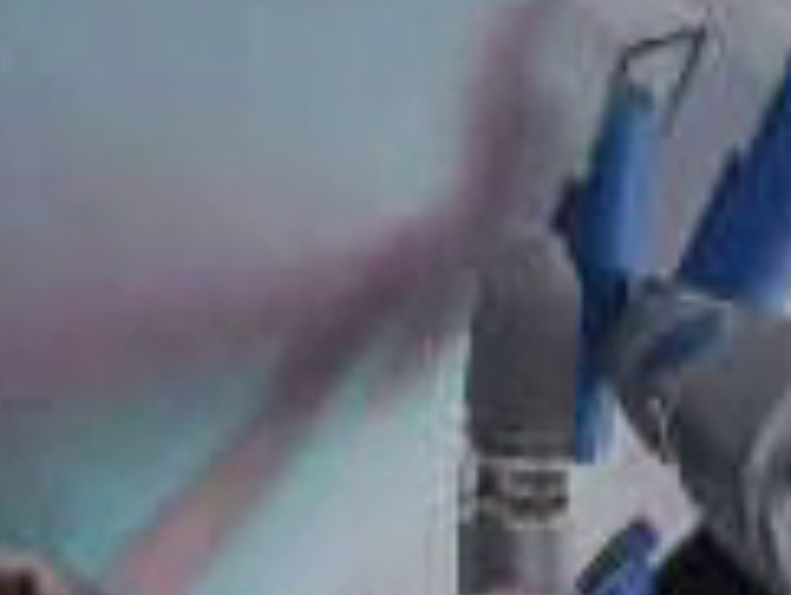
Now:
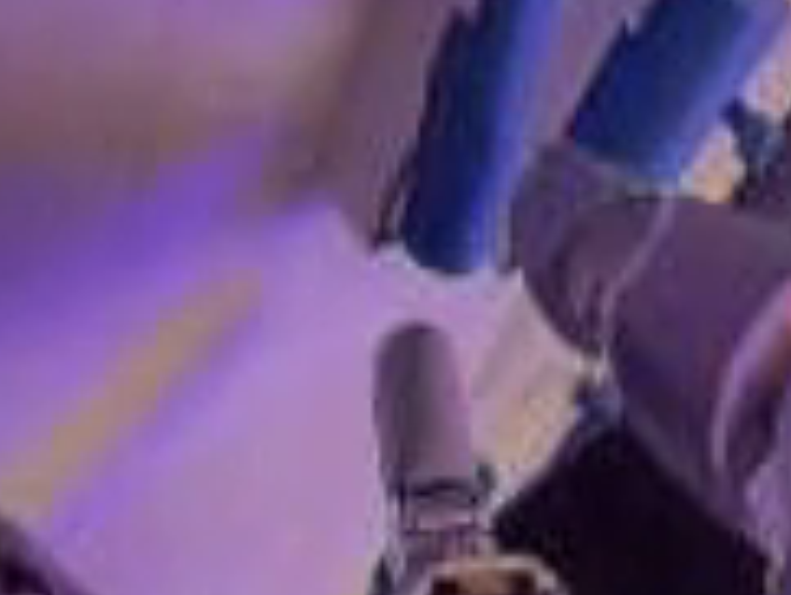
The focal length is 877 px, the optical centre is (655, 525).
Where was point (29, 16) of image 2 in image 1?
[167, 257]
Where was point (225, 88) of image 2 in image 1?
[356, 272]
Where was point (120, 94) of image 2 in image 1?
[259, 299]
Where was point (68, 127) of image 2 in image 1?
[214, 335]
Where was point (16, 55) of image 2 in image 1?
[160, 290]
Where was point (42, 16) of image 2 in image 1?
[179, 254]
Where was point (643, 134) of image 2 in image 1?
[763, 247]
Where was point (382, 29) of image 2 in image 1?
[500, 189]
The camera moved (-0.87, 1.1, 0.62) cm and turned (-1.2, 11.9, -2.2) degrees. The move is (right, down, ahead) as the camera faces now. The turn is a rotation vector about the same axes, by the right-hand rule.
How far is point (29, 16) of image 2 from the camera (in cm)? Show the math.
Match in image 1: (167, 257)
Lens distortion: too large to triangulate
Estimated depth: about 6.3 cm
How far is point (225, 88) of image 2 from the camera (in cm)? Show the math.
Match in image 1: (356, 272)
Lens distortion: too large to triangulate
Estimated depth: about 9.3 cm
